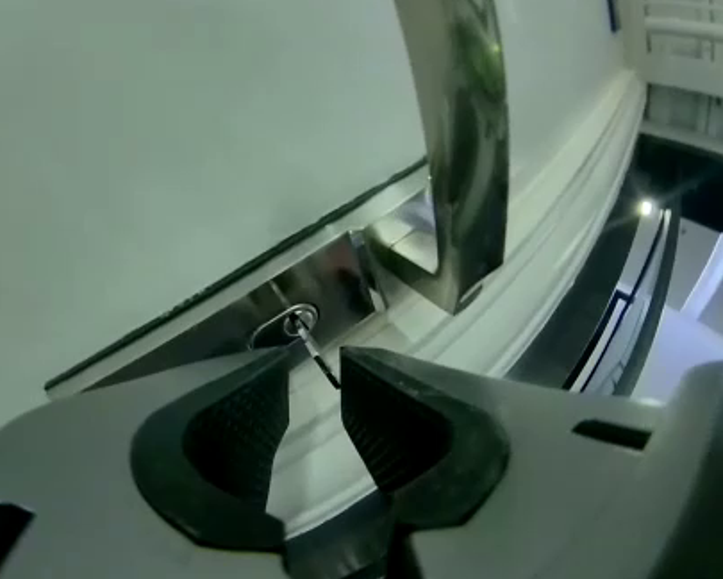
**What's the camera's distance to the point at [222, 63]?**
2.5 in.

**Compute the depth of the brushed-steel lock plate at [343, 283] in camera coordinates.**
5.3 in.

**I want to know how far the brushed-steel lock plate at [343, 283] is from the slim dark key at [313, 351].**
1.7 in.

